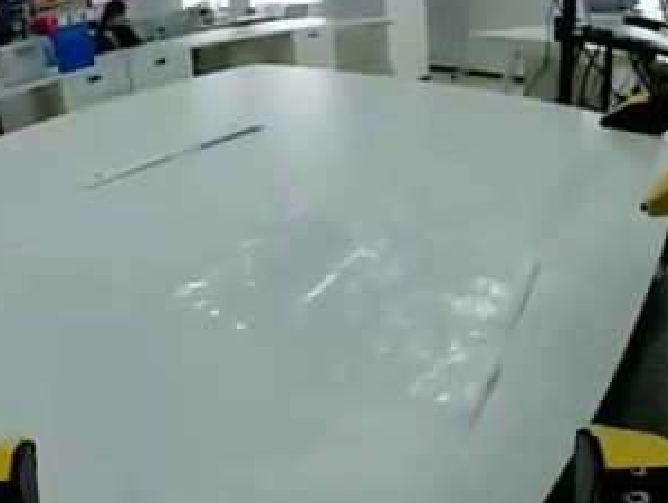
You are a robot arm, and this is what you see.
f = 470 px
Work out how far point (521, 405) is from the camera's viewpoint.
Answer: Approximately 233 mm
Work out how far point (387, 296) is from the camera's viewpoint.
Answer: Approximately 327 mm
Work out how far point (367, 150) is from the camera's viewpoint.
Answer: Approximately 586 mm
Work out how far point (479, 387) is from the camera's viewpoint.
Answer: Approximately 248 mm
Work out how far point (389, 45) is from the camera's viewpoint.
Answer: Approximately 4353 mm
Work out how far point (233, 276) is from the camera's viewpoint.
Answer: Approximately 358 mm
